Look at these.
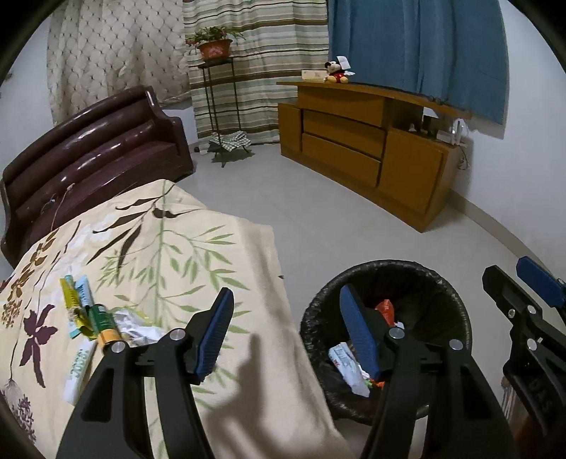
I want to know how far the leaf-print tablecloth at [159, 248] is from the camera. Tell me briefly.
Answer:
0.2 m from the camera.
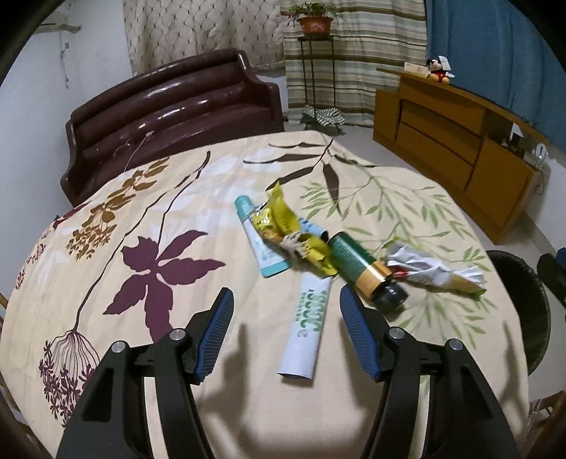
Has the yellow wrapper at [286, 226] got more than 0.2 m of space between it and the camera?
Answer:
Nope.
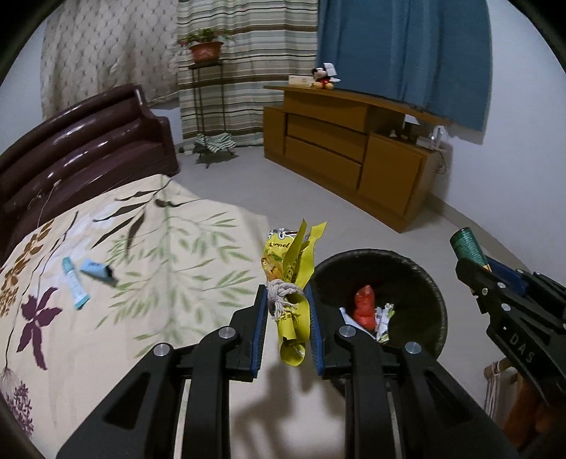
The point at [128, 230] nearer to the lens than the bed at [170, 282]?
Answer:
Nope.
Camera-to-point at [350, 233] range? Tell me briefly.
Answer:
The depth is 1.2 m.
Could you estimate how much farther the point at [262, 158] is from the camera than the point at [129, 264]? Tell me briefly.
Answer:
My estimate is 1.7 m.
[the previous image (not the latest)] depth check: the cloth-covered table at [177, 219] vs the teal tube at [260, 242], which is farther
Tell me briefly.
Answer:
The cloth-covered table is the more distant one.
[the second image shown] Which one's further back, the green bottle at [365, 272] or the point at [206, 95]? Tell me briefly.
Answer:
The point at [206, 95] sits farther back.
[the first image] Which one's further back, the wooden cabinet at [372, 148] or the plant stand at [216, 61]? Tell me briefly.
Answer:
The plant stand is further away.
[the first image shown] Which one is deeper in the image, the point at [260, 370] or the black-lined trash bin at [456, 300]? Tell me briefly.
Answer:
That's the black-lined trash bin at [456, 300].
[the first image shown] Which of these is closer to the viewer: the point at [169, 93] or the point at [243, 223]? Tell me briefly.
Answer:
Should be the point at [243, 223].
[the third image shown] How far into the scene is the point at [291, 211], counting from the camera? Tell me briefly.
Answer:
About 1.3 m from the camera.
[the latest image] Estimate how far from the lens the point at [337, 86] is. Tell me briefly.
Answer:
Roughly 1.4 m.
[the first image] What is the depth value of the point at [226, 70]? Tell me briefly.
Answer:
The depth is 1.4 m.
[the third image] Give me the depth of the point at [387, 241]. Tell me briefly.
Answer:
Looks like 1.1 m.
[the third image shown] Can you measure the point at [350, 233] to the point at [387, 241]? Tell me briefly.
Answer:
Looks like 0.2 m.
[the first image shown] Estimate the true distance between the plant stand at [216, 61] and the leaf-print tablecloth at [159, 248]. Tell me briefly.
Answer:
Just about 1.8 m.
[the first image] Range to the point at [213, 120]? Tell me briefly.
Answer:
Around 1.8 m.
